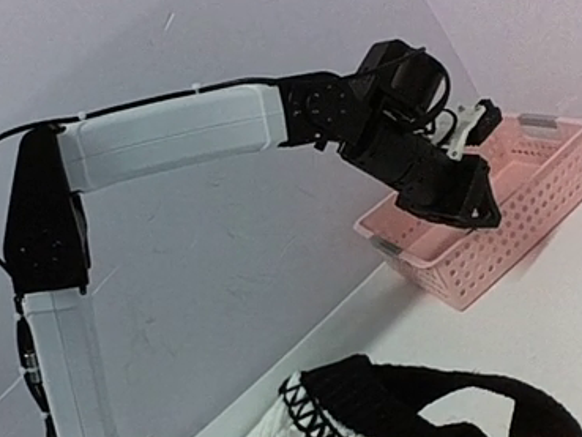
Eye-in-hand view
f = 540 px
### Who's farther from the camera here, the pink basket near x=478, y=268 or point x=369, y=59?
pink basket near x=478, y=268

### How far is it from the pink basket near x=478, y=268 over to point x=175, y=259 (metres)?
0.373

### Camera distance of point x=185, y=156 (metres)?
0.417

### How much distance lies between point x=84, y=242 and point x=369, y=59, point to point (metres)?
0.298

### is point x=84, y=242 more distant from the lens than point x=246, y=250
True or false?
false

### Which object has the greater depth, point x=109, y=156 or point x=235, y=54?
point x=235, y=54

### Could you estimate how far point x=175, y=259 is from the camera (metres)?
0.683

